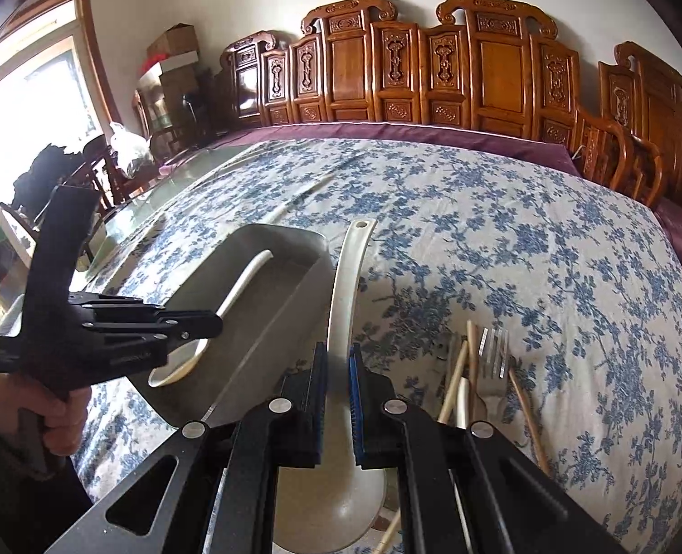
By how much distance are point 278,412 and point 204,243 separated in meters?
0.384

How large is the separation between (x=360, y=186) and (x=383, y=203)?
2.82 inches

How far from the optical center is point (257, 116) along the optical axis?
1.462 meters

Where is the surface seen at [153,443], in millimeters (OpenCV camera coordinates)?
(-171, 151, 177)

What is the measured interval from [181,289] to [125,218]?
0.591 metres

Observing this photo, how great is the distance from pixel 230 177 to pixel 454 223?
498 mm

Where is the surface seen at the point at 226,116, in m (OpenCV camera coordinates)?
(-0.780, -1.111, 1.575)

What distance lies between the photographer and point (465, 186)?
393 millimetres

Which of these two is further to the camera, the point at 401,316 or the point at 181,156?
the point at 181,156

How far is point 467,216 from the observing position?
0.335 m

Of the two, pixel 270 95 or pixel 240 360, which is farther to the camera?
pixel 270 95

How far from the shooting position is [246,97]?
4.721 feet

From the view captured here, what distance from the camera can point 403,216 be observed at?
1.166 ft

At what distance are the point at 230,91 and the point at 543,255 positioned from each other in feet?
6.434

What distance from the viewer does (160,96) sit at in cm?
128.7

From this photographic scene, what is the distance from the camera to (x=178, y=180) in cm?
68.5

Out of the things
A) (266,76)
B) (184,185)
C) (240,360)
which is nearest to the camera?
(240,360)

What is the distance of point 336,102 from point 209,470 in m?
1.462

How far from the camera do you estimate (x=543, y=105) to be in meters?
0.724

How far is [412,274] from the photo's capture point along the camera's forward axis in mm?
279

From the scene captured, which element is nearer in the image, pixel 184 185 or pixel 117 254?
pixel 117 254

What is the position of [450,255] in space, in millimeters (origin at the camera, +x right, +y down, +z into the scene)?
(119, -23, 289)

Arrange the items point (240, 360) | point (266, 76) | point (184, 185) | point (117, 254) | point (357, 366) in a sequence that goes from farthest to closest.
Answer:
point (266, 76) → point (184, 185) → point (117, 254) → point (240, 360) → point (357, 366)
